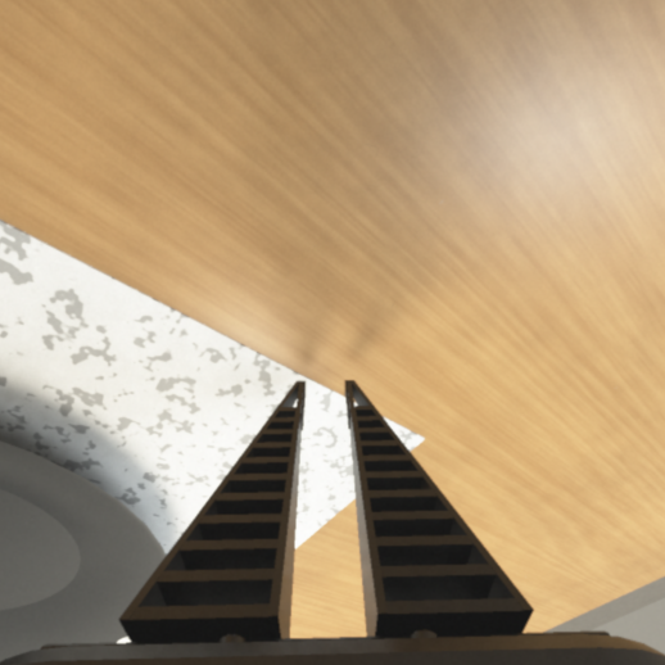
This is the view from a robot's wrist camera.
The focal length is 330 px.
Check the distance from my fingertips to point <250, 343>. Give it in cm. Round it.
about 4 centimeters
On which side, left or right, of the fingers is point <518, 523>?
right
How far sideways must you move the gripper to be aligned with point <484, 539>? Give it in cm. Round it.
right: 12 centimeters
What is the forward (approach-axis) distance from the jaw tips to point <518, 523>? Give it in cm. Round it.
about 3 centimeters
